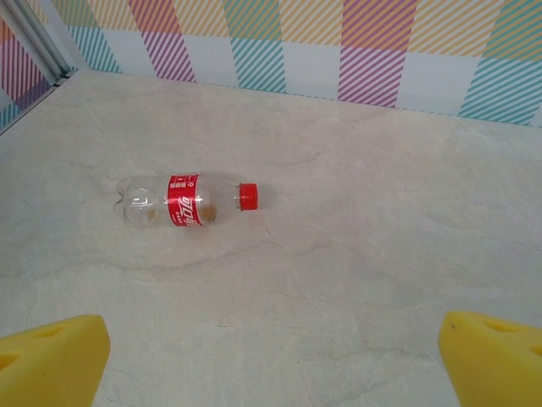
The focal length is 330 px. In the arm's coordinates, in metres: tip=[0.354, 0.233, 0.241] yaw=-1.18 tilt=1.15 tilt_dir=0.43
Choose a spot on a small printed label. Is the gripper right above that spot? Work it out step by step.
Small printed label: at (181, 190)
Going straight down, the gripper lands: below the image
Error right in the image ≈ -0.110 m
Error up in the image ≈ 0.206 m
Image right, in the arm's axes = (cos(yaw), sin(yaw)) = (cos(-1.18), sin(-1.18)) = (0.381, -0.925)
Image up, in the arm's axes = (-sin(yaw), cos(yaw)) = (0.925, 0.381)
Move = error right × image right + error up × image up = -0.110 × (0.381, -0.925) + 0.206 × (0.925, 0.381) = (0.149, 0.180) m
New position = tip + move = (0.354, 0.233) + (0.149, 0.180) = (0.503, 0.413) m
Distance to move = √(0.149² + 0.180²) = 0.234 m
Lined up (within 0.02 m)? 0.234 ≥ 0.02, so no
